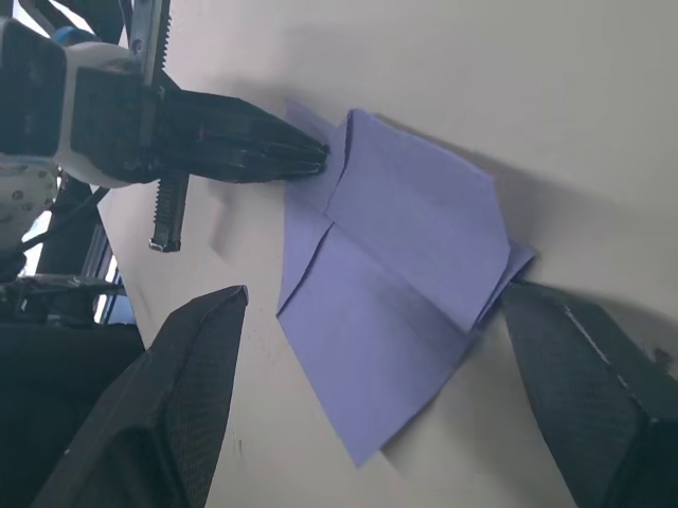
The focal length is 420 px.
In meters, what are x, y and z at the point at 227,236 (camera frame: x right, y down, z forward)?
(-0.062, -0.009, 0.229)

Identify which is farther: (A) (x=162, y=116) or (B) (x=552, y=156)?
(A) (x=162, y=116)

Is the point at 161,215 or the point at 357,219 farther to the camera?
the point at 161,215

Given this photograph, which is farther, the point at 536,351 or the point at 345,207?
the point at 345,207

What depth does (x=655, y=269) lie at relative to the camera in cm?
8.3

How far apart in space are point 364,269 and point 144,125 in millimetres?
109

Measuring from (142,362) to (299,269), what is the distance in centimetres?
10.6

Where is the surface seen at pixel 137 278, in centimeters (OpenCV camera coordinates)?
(-16.8, 2.2, 34.0)

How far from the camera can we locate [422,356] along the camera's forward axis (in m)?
0.116

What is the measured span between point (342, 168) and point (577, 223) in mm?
88

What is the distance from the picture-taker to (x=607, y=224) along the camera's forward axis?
8.9 cm

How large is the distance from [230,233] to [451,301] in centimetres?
14.9

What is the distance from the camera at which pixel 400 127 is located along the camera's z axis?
13.6cm

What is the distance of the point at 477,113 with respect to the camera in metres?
0.115

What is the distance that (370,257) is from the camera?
140mm

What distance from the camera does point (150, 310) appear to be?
1.001 feet

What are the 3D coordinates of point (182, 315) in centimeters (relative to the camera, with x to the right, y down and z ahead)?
(-3.0, 1.2, 7.9)

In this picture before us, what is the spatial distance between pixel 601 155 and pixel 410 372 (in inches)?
2.86

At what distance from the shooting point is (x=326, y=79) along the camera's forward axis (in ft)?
0.586

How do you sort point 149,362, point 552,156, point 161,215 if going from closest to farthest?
point 149,362 < point 552,156 < point 161,215

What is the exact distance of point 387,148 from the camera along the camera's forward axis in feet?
0.453

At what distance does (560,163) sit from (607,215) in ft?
0.054

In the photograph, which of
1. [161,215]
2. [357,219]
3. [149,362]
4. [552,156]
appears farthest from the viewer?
[161,215]
